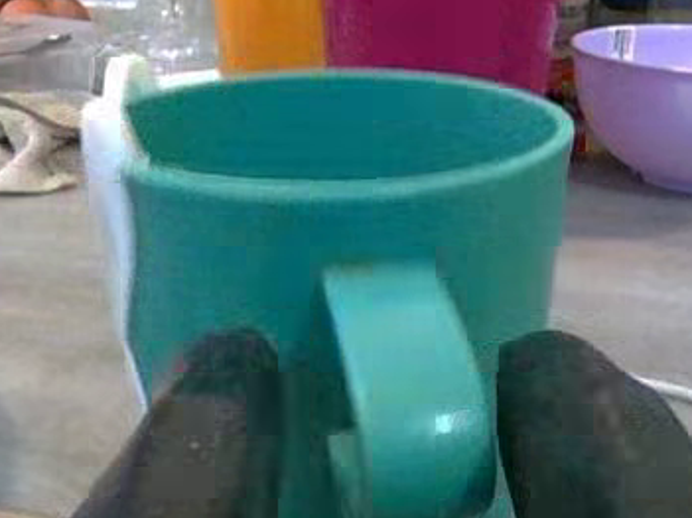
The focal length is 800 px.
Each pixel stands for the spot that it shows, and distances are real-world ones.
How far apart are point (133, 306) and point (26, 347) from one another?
0.466 ft

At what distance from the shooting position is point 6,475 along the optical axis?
198 millimetres

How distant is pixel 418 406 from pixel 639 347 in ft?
0.60

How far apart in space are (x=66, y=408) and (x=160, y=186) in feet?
0.43

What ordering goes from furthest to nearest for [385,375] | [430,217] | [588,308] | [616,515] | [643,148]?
[643,148] > [588,308] > [430,217] > [385,375] > [616,515]

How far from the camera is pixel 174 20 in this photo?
0.66 m

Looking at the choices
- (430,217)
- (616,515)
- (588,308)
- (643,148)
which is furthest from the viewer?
(643,148)

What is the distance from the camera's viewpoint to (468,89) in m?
0.18

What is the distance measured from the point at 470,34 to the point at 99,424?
17.4cm

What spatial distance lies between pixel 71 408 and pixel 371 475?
0.17m

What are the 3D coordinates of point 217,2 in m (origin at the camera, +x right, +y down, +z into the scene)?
(-0.060, -0.120, 0.390)

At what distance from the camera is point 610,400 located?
0.07 metres

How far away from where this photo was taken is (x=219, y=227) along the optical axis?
4.53 inches

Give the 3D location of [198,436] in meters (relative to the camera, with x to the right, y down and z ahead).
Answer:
(-0.013, 0.016, 0.071)

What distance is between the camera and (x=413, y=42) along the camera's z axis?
28.2 cm

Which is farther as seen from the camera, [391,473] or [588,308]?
[588,308]

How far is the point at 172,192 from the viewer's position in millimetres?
117

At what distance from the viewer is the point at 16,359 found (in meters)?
0.25

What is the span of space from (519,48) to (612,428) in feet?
0.78

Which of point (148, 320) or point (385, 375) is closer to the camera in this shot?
point (385, 375)

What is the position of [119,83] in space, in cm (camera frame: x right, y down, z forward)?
(-4.7, -3.6, 17.1)

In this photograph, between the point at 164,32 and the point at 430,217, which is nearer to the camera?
the point at 430,217

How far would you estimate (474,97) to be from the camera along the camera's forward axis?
18.3 centimetres
